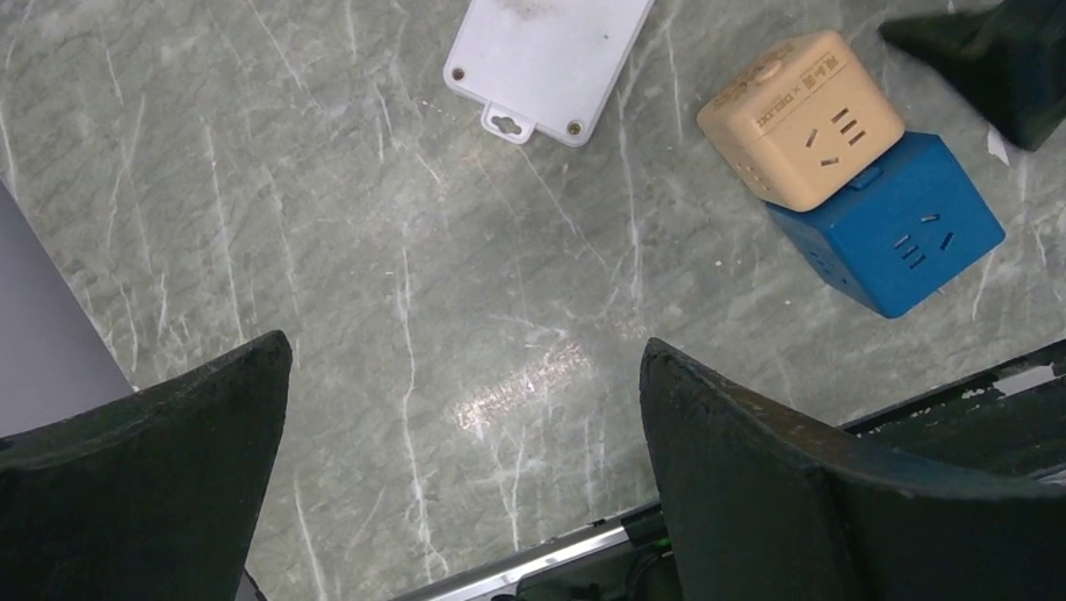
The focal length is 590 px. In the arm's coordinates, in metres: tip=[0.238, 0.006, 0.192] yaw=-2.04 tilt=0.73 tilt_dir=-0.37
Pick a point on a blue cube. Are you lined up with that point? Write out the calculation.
Blue cube: at (903, 227)
Spot straight below the gripper: (509, 256)
Offset right in the picture ≈ 0.172 m
Offset up in the picture ≈ 0.024 m
Picture right, in the arm's axes = (cos(yaw), sin(yaw)) = (cos(-2.04), sin(-2.04)) = (-0.452, -0.892)
Picture up, in the arm's axes = (-sin(yaw), cos(yaw)) = (0.892, -0.452)
Move = offset right × picture right + offset up × picture up = 0.172 × (-0.452, -0.892) + 0.024 × (0.892, -0.452) = (-0.056, -0.164) m
New position = tip + move = (0.238, 0.006) + (-0.056, -0.164) = (0.182, -0.158) m
Distance to move = √((-0.056)² + (-0.164)²) = 0.173 m
Lined up (within 0.02 m)? 0.173 ≥ 0.02, so no
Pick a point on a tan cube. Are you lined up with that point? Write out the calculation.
Tan cube: at (800, 124)
Spot straight below the gripper: (509, 256)
Offset right in the picture ≈ 0.125 m
Offset up in the picture ≈ 0.067 m
Picture right, in the arm's axes = (cos(yaw), sin(yaw)) = (cos(-2.04), sin(-2.04)) = (-0.452, -0.892)
Picture up, in the arm's axes = (-sin(yaw), cos(yaw)) = (0.892, -0.452)
Move = offset right × picture right + offset up × picture up = 0.125 × (-0.452, -0.892) + 0.067 × (0.892, -0.452) = (0.003, -0.142) m
New position = tip + move = (0.238, 0.006) + (0.003, -0.142) = (0.241, -0.136) m
Distance to move = √(0.003² + (-0.142)²) = 0.142 m
Lined up (within 0.02 m)? 0.142 ≥ 0.02, so no
